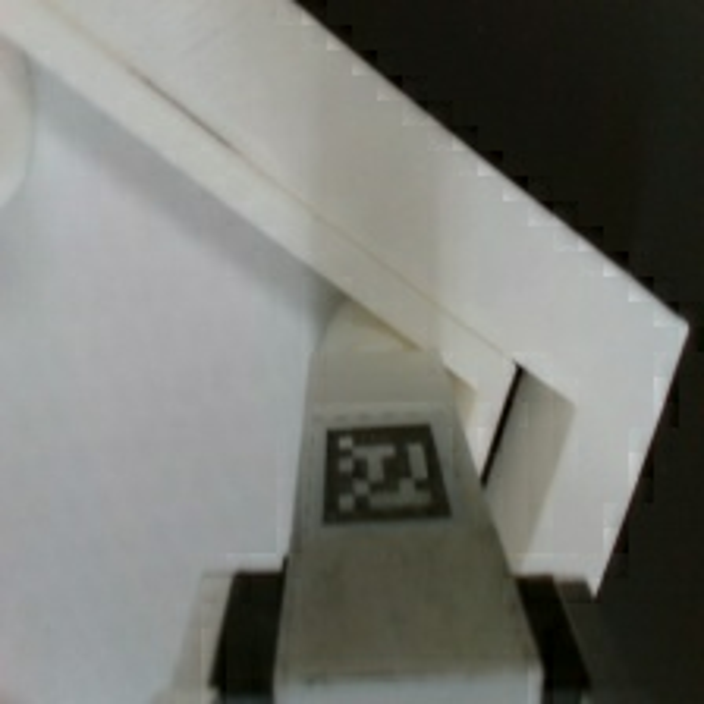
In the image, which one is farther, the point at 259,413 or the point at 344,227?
the point at 259,413

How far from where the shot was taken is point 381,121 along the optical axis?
0.106m

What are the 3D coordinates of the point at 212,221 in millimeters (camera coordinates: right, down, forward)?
(-39, -19, 135)

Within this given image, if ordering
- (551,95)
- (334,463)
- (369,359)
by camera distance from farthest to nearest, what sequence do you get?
(551,95) → (369,359) → (334,463)

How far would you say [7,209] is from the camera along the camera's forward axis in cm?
13.4

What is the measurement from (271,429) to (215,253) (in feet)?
0.107

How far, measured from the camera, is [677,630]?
0.162 m

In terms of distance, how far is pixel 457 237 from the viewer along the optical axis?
0.363 feet

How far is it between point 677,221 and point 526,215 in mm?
59

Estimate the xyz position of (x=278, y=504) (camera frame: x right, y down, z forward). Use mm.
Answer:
(-24, 27, 150)

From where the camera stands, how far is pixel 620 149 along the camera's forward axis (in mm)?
135

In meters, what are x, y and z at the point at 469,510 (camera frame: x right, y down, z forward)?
(0.017, 0.014, 0.073)

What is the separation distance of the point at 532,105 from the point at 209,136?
0.083 meters

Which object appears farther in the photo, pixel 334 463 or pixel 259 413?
pixel 259 413

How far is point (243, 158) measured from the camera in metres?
0.107

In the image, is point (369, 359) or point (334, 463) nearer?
point (334, 463)

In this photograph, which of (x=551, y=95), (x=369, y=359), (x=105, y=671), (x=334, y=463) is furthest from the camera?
(x=105, y=671)

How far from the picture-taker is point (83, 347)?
0.141 meters

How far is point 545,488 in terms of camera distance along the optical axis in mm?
124

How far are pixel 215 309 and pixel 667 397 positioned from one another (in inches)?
5.22

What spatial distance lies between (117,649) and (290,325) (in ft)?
0.276

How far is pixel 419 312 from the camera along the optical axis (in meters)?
0.114

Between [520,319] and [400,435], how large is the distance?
0.043 metres
